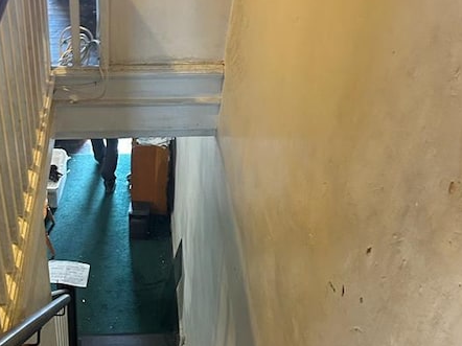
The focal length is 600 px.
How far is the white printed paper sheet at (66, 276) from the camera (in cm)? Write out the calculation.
Edges: (48, 271), (89, 276)
Real size ≈ 33.5 cm
Size in pixels = √((89 - 48)² + (276 - 271)²) = 41 px
Distance = focal length × real size / size in pixels = 600 × 33.5 / 41 = 490.2 cm
